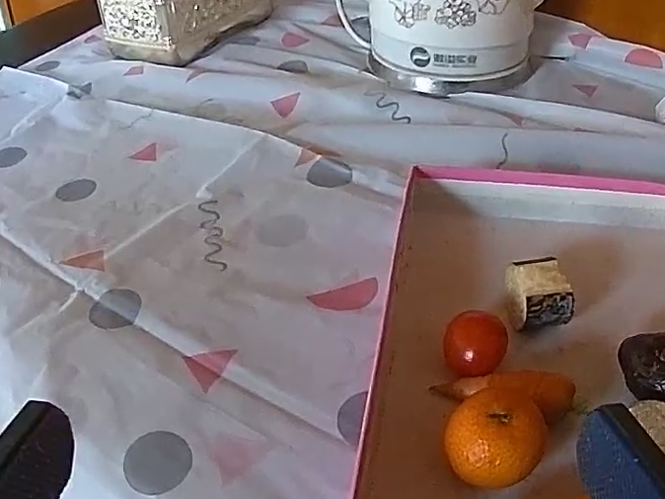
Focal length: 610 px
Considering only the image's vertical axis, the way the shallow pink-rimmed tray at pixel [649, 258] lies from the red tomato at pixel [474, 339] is up.
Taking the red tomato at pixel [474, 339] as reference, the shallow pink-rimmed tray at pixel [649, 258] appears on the right side in the photo.
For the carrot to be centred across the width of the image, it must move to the left.
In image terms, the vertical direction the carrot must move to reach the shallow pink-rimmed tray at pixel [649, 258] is up.
